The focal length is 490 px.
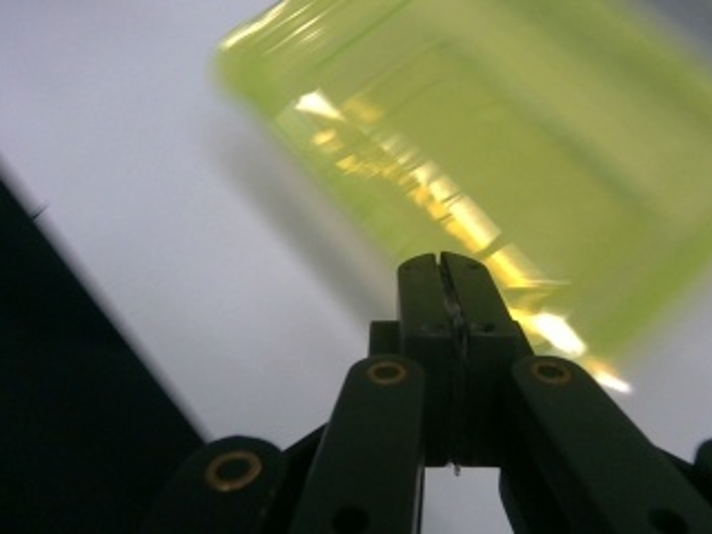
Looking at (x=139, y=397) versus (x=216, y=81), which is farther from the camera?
(x=216, y=81)

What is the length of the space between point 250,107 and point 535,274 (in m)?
0.141

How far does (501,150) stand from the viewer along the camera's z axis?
0.195 meters

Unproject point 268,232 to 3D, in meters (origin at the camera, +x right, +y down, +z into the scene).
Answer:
(-0.035, -0.014, 0.197)

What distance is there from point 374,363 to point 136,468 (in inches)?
5.51

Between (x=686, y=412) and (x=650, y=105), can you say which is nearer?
(x=686, y=412)

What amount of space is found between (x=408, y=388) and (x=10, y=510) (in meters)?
0.180

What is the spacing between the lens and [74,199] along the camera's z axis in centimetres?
21.3

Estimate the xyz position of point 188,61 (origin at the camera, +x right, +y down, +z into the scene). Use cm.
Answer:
(-7.7, -9.5, 22.9)

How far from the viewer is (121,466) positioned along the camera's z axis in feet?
0.581

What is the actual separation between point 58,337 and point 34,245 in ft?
0.137

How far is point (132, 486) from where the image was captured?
17.5 cm

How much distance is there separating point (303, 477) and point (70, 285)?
0.175 meters

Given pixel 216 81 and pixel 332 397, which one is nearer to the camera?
pixel 332 397

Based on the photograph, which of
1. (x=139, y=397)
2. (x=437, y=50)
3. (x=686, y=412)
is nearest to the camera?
(x=686, y=412)

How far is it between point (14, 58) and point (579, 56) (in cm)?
26.0

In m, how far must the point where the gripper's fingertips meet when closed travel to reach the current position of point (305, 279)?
0.086

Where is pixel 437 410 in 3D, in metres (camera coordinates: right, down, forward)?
(0.013, 0.024, 0.078)

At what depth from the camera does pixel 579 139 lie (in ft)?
0.628

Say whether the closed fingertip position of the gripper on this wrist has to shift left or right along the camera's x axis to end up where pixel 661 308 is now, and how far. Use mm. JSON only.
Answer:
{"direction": "right", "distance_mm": 93}

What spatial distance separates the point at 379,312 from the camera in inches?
7.14

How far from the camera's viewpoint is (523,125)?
7.75 inches

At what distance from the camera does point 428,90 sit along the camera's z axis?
20.9 centimetres

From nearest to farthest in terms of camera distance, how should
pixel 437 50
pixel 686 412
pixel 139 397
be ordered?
pixel 686 412 → pixel 139 397 → pixel 437 50

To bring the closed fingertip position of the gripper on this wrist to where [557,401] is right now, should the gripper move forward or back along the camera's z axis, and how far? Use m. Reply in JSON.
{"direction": "back", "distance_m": 0.049}

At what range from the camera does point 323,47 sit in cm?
22.3

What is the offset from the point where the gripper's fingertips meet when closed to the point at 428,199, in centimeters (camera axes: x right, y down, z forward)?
(1.1, -3.4, 8.1)
